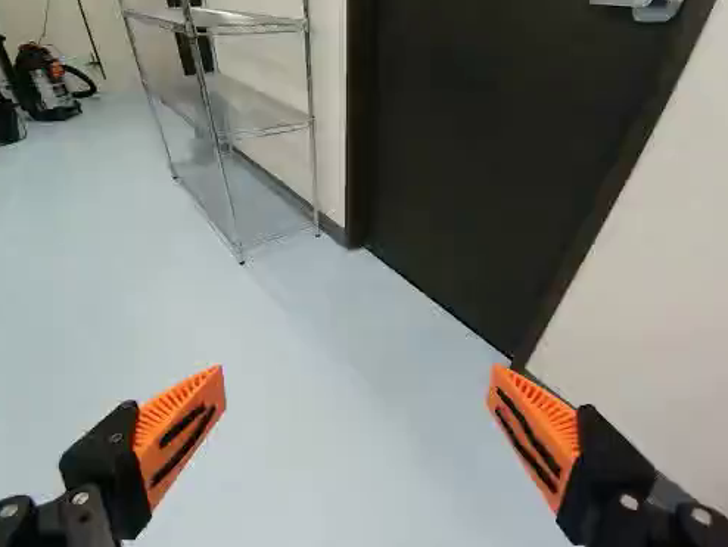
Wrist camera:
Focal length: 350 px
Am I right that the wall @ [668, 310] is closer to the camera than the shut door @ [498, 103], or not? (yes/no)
yes

